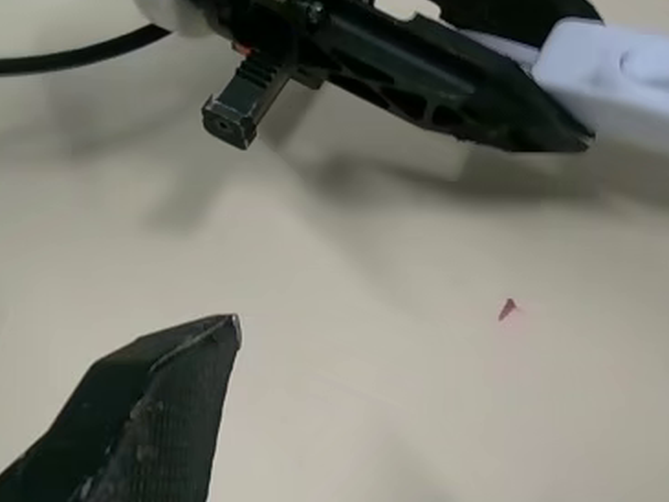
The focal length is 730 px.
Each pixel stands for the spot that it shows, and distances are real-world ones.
The point at (515, 376) and the point at (94, 457): distance? -> Roughly 12.3 cm.
How far into the scene is the point at (330, 228), counting from the camera? -> Roughly 21.0 cm.
I'd like the distance from the camera to the point at (422, 413). -> Roughly 17.0 cm.
How far does the point at (94, 457) lie from the point of view of this shot? -> Roughly 6.6 cm.
Give me the range from the camera to the point at (382, 209). -> Roughly 21.0 cm.
Is the point at (515, 376) less than 26 cm away from where the picture was taken? -> Yes.
